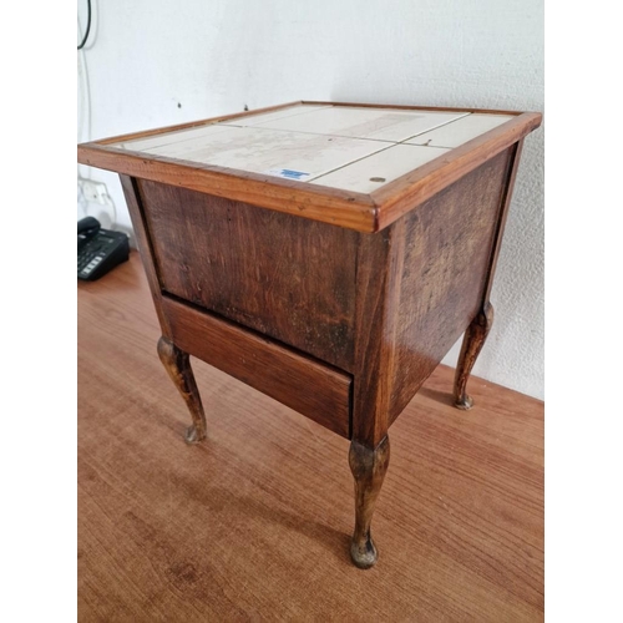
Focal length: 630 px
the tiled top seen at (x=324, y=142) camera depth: 0.66 metres
